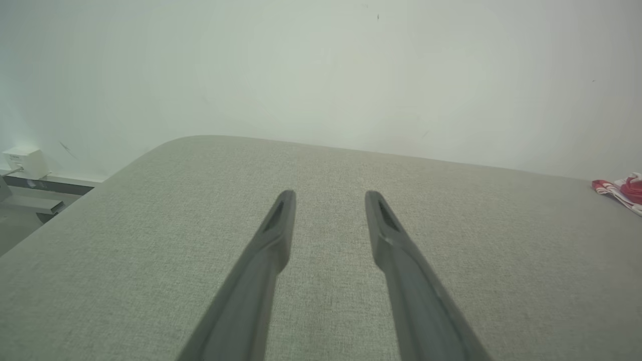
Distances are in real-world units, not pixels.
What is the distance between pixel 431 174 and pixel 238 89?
1.584 ft

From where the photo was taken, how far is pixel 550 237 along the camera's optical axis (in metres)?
0.290

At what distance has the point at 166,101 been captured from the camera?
0.623 m

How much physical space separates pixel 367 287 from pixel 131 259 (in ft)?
0.712

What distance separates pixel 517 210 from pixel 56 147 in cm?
114.7

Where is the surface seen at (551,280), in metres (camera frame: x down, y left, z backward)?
(0.108, -0.235, -0.236)

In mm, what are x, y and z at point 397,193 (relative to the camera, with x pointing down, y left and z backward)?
(27, -106, -336)

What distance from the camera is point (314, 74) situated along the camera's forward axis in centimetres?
58.1

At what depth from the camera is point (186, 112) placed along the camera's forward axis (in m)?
0.636

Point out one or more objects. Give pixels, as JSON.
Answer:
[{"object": "white box", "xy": [23, 161]}, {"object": "garment", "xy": [622, 191]}]

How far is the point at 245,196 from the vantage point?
30.6cm

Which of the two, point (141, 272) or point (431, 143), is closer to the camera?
point (141, 272)

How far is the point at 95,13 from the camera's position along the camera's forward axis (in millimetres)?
530

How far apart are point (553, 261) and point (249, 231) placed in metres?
0.334

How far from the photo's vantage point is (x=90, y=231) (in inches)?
9.74

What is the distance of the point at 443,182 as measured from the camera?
0.383 m

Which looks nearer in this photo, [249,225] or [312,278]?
[312,278]

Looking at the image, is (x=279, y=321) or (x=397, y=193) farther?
(x=397, y=193)
